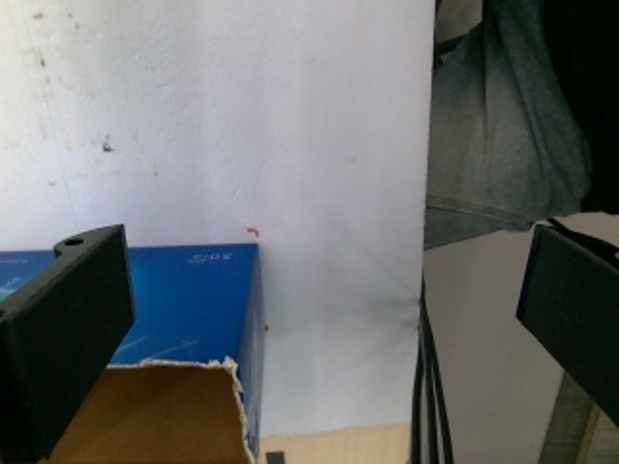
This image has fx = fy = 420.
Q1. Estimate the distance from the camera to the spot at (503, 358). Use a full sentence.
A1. The picture puts the spot at (503, 358) at a depth of 1274mm.

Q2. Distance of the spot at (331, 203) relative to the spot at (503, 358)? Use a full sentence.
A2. distance from the spot at (503, 358) to the spot at (331, 203) is roughly 1149mm

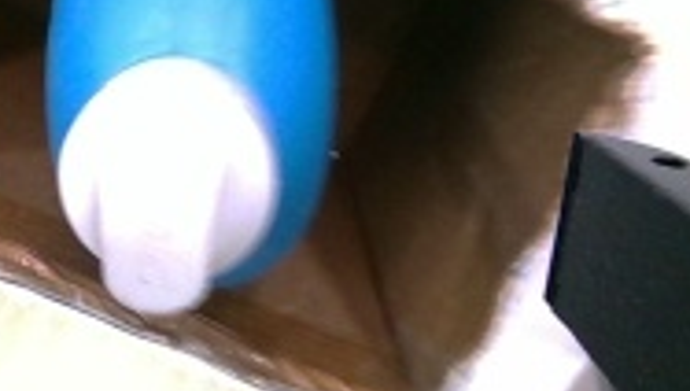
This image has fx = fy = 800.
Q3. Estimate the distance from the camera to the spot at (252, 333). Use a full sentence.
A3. The picture puts the spot at (252, 333) at a depth of 182mm.

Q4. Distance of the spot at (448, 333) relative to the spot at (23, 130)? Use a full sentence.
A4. distance from the spot at (23, 130) to the spot at (448, 333) is roughly 121mm

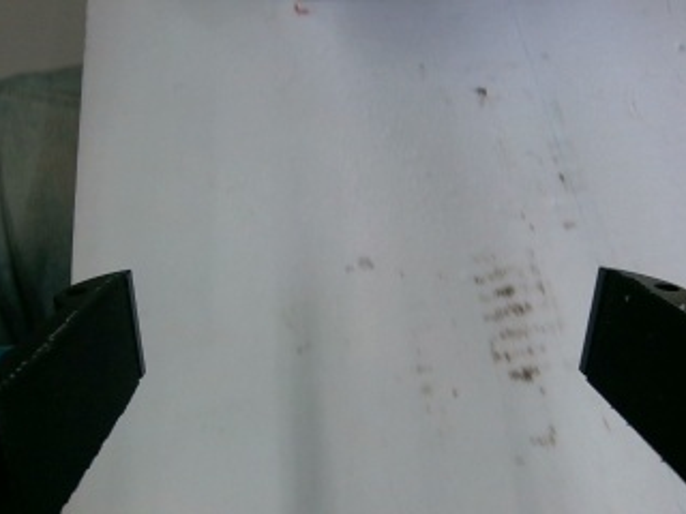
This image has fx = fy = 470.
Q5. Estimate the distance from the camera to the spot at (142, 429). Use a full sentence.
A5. The picture puts the spot at (142, 429) at a depth of 224mm.

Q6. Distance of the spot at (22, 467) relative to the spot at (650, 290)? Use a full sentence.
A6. distance from the spot at (650, 290) to the spot at (22, 467) is roughly 103mm

